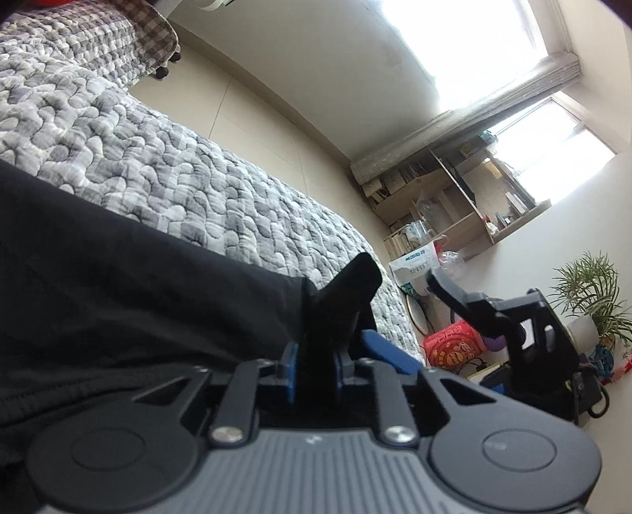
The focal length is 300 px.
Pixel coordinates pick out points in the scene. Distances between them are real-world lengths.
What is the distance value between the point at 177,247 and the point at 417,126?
2564 millimetres

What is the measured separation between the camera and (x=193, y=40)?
1.341 meters

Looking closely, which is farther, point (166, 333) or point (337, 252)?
point (337, 252)

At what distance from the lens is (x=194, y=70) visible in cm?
125.0

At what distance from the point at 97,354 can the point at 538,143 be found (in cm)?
297.8

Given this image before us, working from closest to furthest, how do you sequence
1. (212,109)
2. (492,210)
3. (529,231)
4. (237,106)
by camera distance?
(212,109) < (237,106) < (529,231) < (492,210)

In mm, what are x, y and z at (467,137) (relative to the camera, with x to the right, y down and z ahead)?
(1377, -1260, 2155)

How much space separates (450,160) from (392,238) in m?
1.025

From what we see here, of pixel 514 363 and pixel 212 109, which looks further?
pixel 212 109

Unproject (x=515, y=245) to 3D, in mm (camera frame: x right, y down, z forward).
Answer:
(1403, -228, 1693)

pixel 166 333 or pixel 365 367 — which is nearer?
pixel 365 367

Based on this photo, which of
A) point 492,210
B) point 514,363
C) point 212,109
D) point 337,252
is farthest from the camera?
point 492,210

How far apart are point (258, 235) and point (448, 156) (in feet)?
8.816

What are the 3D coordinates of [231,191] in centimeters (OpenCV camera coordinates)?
(-6.9, -7.4, 23.5)

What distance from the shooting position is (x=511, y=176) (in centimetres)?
190.0

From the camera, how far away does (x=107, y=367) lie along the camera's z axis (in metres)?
0.094

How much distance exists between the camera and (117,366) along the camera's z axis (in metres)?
0.098

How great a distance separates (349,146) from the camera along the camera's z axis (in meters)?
2.266

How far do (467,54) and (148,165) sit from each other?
2.627m

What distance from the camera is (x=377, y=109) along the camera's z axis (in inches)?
79.46

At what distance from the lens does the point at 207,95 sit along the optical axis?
1.224 m

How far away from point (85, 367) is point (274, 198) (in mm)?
234

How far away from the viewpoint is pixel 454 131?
2036 mm
